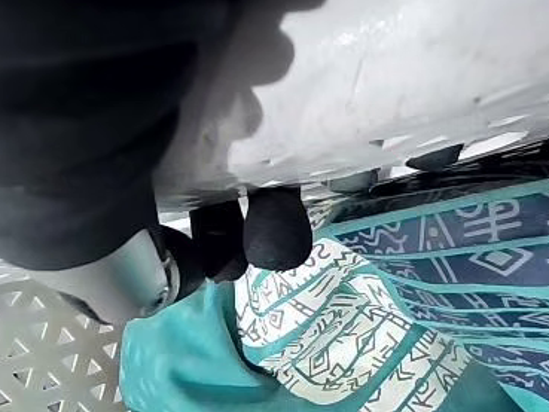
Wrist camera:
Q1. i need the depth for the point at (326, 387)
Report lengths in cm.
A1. 18.1

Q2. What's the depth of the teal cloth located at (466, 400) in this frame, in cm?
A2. 17.2

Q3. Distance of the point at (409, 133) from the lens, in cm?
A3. 6.9

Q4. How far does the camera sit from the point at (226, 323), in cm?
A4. 19.2

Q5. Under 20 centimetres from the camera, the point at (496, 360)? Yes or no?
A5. Yes

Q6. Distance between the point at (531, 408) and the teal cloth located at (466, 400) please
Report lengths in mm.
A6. 27

